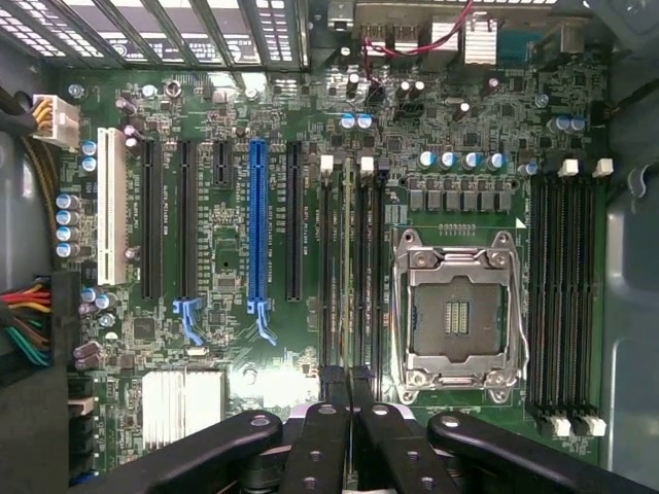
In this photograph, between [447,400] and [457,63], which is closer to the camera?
[457,63]

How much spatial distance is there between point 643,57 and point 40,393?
0.335 m

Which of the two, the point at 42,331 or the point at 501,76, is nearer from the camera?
the point at 42,331

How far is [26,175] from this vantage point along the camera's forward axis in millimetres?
218

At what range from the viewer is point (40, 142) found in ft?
0.716

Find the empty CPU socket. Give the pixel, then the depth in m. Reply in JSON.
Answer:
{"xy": [457, 309], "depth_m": 0.239}

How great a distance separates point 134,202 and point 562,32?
256 millimetres

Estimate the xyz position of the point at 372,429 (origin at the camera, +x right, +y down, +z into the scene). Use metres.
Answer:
(0.011, 0.043, 0.097)

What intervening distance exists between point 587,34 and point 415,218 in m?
0.141

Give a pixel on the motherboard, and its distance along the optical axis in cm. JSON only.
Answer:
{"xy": [207, 309], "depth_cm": 23.8}

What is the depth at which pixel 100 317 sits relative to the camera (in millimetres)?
235

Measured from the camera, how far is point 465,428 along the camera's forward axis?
0.319 ft

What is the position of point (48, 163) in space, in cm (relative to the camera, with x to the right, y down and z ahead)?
(-15.7, -5.0, 22.6)

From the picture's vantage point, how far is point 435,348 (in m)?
0.239

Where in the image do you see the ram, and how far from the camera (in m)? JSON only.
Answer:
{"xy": [348, 267], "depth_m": 0.233}

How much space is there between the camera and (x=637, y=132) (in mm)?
221

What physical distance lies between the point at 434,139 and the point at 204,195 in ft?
0.456

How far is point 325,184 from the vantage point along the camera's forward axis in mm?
234

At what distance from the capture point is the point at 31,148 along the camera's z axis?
0.216 meters
